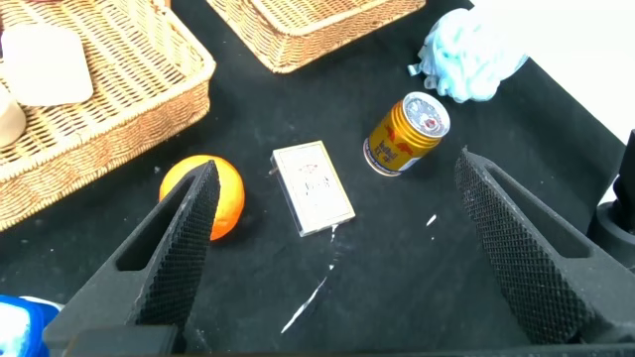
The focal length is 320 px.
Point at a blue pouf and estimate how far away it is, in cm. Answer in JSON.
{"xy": [471, 55], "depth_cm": 44.5}
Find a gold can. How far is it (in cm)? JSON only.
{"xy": [406, 134], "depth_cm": 34.6}
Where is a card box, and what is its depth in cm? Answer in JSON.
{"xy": [313, 186], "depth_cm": 34.7}
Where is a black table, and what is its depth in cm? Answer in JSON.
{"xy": [417, 268], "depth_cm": 36.2}
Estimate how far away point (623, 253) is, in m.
0.45
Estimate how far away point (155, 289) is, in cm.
7.3
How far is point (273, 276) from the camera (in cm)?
30.9
